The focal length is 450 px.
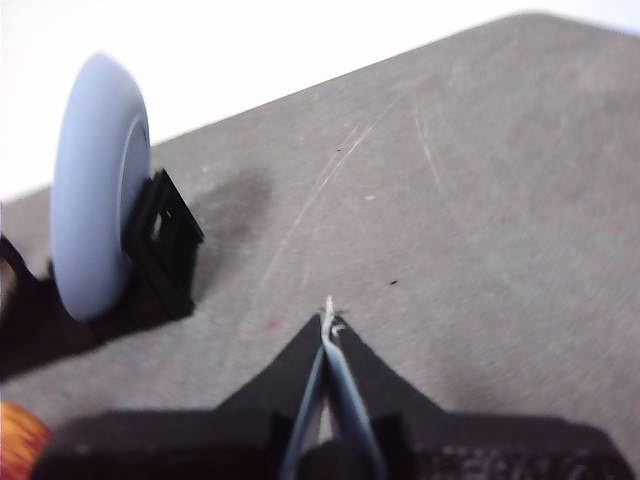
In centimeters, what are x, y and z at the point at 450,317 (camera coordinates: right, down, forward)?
(7.3, 4.7, 27.0)

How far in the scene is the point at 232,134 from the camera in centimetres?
66.8

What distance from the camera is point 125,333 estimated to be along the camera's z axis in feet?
1.161

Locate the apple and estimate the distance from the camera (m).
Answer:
(18,436), 0.235 m

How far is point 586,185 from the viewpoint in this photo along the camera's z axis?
32.7cm

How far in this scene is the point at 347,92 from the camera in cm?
66.1

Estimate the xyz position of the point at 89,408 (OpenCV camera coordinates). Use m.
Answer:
(-0.159, 0.114, 0.303)

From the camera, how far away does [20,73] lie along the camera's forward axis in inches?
26.29

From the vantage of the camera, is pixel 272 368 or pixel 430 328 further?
pixel 430 328

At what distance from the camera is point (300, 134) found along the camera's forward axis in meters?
0.585

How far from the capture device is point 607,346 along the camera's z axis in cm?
22.5

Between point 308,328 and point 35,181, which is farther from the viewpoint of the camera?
point 35,181

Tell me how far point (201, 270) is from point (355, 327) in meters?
0.173

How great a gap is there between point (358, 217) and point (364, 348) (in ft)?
0.935

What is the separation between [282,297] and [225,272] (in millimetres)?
74

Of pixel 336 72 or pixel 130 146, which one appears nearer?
pixel 130 146

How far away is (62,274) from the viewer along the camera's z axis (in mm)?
281

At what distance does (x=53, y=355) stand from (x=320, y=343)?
33.2 cm
